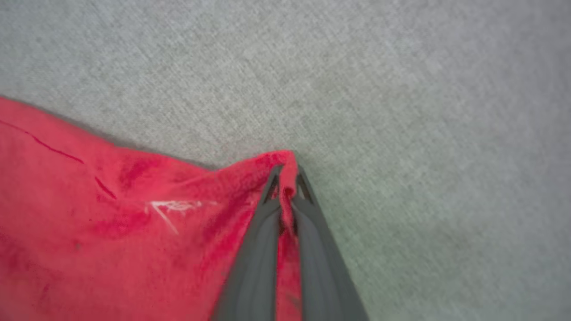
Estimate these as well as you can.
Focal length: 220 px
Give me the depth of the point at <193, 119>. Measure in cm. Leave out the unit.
9.6
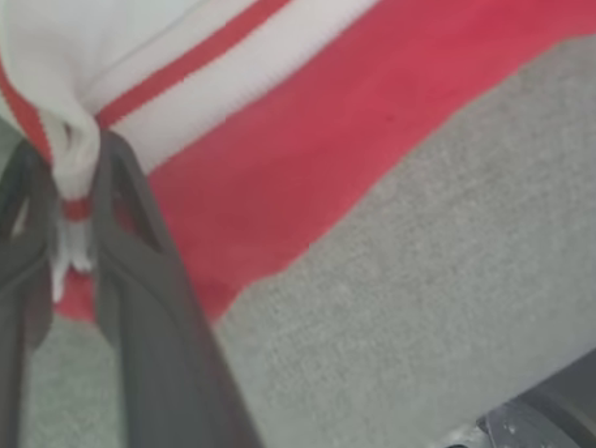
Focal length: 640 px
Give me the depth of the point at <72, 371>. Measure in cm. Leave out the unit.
12.7
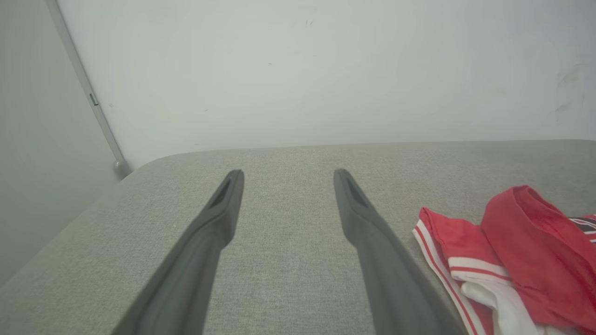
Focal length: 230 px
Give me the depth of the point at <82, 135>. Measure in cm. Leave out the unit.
65.1
